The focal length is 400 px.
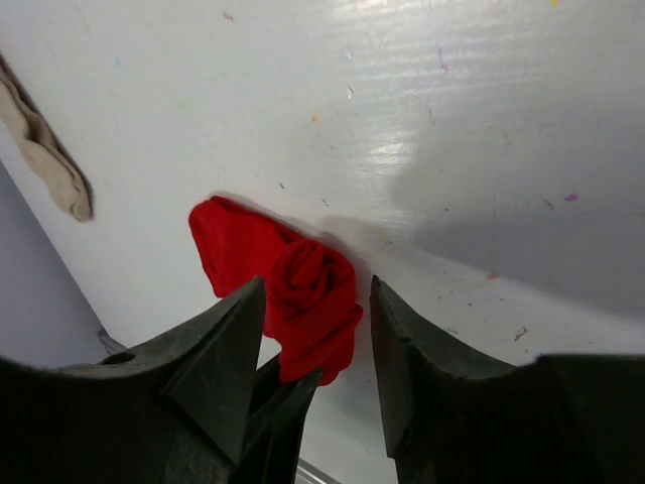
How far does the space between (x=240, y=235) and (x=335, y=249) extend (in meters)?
0.059

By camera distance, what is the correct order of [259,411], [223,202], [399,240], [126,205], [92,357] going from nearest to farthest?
[399,240], [259,411], [223,202], [126,205], [92,357]

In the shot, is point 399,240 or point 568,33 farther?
point 399,240

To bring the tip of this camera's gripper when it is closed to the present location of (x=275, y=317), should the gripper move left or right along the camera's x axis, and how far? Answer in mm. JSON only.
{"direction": "left", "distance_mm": 20}

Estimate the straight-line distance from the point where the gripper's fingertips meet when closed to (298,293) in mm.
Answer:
29

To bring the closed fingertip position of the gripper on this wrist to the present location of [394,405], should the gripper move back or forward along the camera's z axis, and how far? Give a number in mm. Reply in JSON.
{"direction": "back", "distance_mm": 58}

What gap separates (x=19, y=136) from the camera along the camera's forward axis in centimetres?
34.9

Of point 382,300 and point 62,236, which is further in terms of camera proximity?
point 62,236

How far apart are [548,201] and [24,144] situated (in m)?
0.421

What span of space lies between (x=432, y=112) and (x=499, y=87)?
0.022 meters

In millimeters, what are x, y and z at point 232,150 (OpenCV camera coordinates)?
(-51, -46, 205)

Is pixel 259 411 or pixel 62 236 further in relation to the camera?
pixel 62 236

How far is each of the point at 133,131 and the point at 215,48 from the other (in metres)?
0.113

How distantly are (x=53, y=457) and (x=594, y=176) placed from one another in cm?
13.3

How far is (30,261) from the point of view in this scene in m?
0.567

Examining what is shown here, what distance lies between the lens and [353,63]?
139 mm

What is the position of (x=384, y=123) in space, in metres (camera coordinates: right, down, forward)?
(0.020, -0.042, 0.144)

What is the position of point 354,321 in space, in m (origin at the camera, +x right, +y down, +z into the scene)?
(0.011, 0.038, 0.186)

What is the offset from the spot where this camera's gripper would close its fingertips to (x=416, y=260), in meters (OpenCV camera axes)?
(0.042, -0.010, 0.018)

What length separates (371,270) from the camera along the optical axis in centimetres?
18.7

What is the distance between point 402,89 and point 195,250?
0.207 metres

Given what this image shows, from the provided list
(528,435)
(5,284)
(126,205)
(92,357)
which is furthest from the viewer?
(92,357)

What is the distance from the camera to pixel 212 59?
18.1 cm

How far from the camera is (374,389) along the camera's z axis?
238 millimetres

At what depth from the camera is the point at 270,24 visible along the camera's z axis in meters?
0.152

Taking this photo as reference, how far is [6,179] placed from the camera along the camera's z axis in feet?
1.745

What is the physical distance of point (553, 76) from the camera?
0.105m
